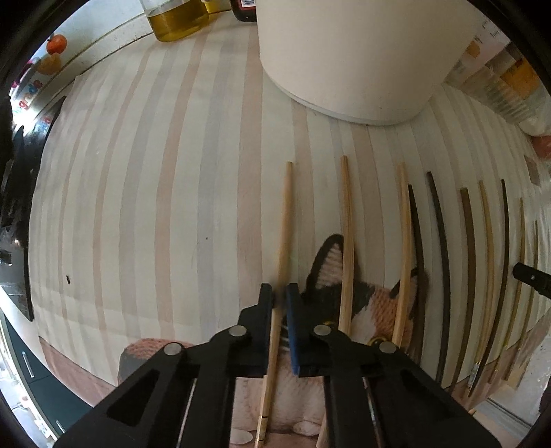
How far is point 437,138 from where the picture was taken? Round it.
Point 437,138 sits about 0.14m away.
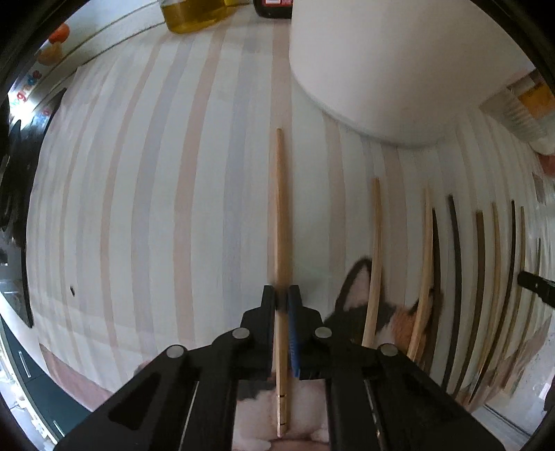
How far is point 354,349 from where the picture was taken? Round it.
Point 354,349 sits about 0.07m away.
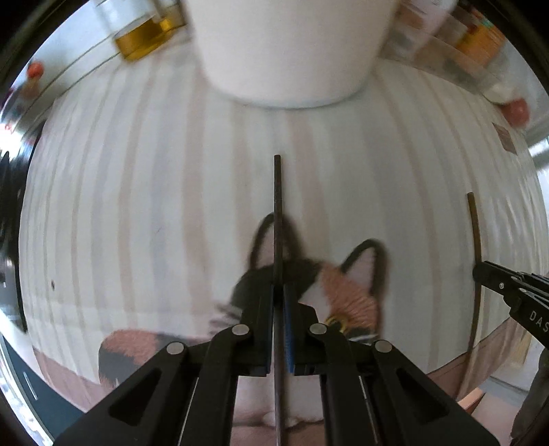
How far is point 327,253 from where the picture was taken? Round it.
Point 327,253 sits about 0.13m away.
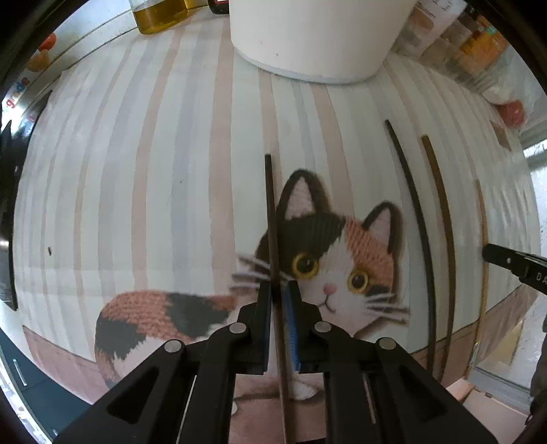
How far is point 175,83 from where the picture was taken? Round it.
Point 175,83 sits about 0.15m away.
